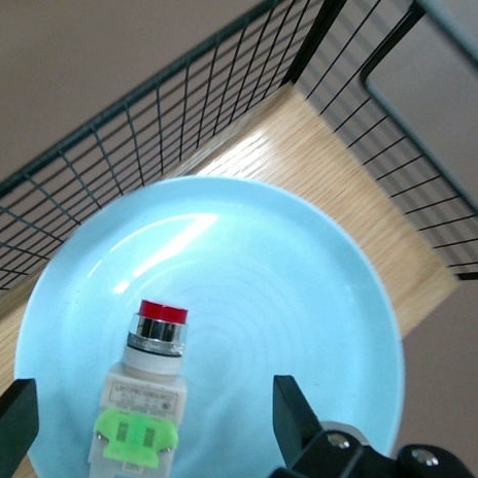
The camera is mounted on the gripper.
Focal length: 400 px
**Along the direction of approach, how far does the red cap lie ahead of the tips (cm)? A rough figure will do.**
3

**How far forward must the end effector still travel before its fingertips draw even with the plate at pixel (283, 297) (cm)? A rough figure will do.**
5

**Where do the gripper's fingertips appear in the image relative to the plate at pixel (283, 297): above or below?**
below

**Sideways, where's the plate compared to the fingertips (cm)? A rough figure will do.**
6 to the right

